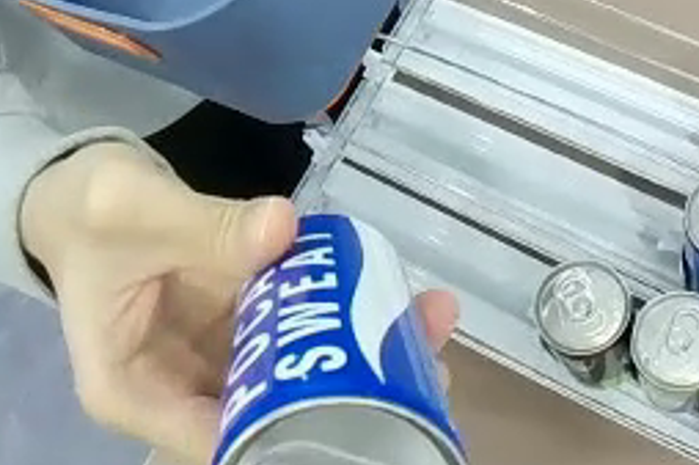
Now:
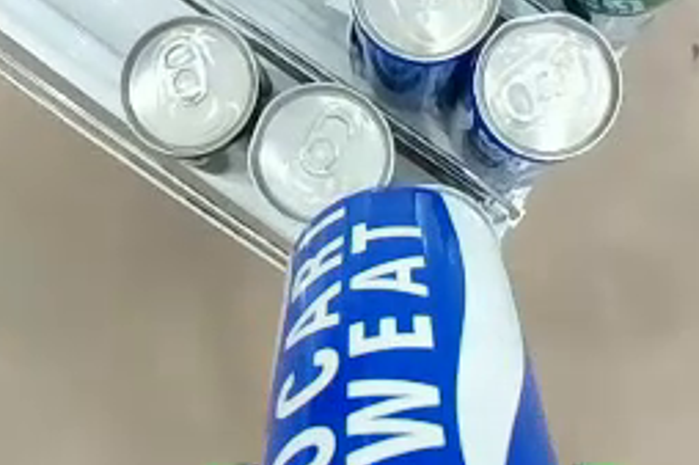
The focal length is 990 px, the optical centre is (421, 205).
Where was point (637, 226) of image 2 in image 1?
out of view
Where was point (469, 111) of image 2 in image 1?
out of view
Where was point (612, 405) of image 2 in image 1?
out of view
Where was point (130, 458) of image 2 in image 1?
out of view
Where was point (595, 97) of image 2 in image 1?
out of view
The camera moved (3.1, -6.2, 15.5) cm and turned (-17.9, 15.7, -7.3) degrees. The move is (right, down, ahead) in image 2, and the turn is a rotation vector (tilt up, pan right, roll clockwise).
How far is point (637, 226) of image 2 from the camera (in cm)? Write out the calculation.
Match in image 1: out of view, so can't triangulate
Depth by eye ~ 47.9 cm
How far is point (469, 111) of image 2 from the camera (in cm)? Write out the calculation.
Match in image 1: out of view, so can't triangulate
Depth by eye ~ 36.1 cm
